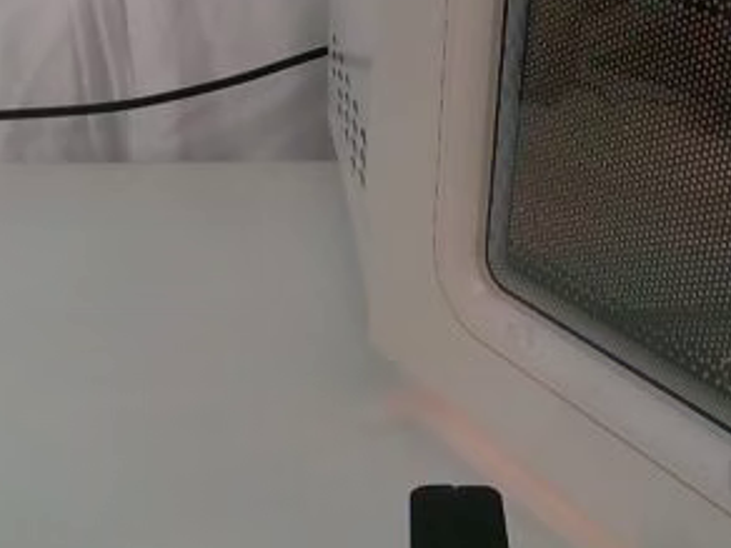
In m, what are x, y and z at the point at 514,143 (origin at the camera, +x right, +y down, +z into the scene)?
(0.048, -0.042, 0.315)

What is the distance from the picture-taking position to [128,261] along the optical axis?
514mm

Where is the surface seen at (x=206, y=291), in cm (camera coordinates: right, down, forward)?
(-7.7, 0.8, 48.8)

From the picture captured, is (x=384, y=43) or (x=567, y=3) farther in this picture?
(x=384, y=43)

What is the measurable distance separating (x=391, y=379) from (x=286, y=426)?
5.1 centimetres

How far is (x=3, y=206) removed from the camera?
0.571 m

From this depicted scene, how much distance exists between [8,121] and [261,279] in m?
0.273

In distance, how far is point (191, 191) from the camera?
590mm

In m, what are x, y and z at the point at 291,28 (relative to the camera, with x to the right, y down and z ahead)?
(-0.050, -0.165, 0.657)

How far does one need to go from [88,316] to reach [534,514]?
227 millimetres

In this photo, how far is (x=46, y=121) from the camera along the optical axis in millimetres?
669

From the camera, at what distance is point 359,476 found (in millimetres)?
373

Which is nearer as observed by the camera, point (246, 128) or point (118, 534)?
point (118, 534)

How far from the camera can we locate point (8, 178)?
60.9 centimetres

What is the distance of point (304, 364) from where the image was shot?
435mm

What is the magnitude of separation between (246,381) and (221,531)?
0.086 metres

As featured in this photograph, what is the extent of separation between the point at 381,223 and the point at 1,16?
1.259 feet

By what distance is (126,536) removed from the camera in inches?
13.69

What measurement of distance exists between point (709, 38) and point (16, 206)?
17.16 inches

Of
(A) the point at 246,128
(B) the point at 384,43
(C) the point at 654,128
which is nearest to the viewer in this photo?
(C) the point at 654,128

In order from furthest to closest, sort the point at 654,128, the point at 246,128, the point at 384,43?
the point at 246,128 > the point at 384,43 > the point at 654,128

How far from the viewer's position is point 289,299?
0.483m

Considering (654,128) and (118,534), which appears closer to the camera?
(654,128)
